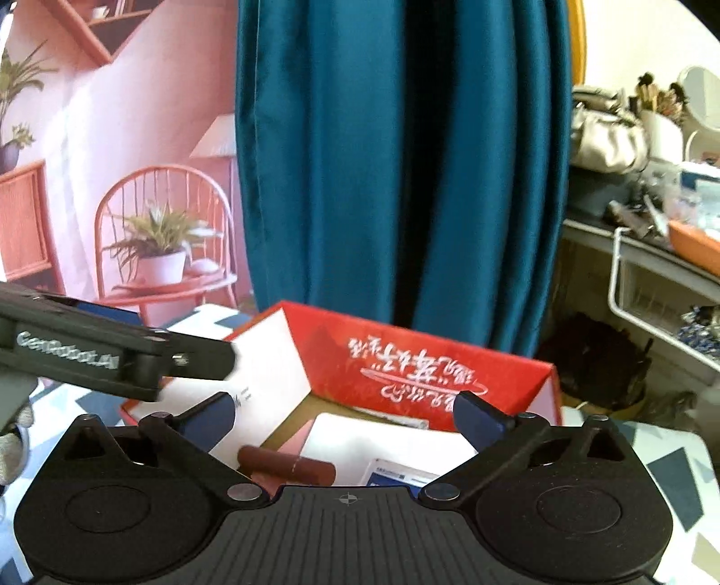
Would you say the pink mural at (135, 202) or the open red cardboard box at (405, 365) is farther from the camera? Between the pink mural at (135, 202) and the open red cardboard box at (405, 365), the more distant from the lens is the pink mural.
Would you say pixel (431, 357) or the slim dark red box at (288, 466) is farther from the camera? Between pixel (431, 357) and the slim dark red box at (288, 466), the more distant from the lens is pixel (431, 357).
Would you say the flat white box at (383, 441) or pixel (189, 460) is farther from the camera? Between the flat white box at (383, 441) and pixel (189, 460), the more distant from the lens is the flat white box at (383, 441).
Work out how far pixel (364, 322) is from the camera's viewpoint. The estimated depth of pixel (364, 322) from the camera is 34.4cm.
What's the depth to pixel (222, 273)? The z-distance from the camera to pixel (222, 273) is 94.1cm.
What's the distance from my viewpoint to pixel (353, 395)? Pixel (353, 395) appears at a camera distance of 37.8cm.
